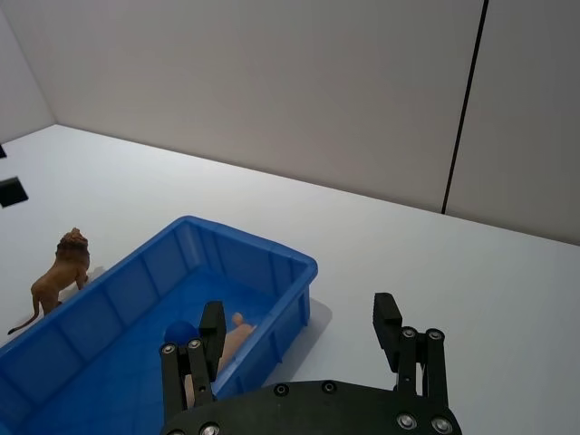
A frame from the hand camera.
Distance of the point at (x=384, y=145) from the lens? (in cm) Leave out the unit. 49.0
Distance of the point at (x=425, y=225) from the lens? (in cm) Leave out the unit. 47.5
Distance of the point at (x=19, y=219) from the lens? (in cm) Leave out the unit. 57.5
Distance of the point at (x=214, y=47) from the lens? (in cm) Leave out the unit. 54.8
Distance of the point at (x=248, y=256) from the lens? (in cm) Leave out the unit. 37.3
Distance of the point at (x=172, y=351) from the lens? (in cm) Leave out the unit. 14.5
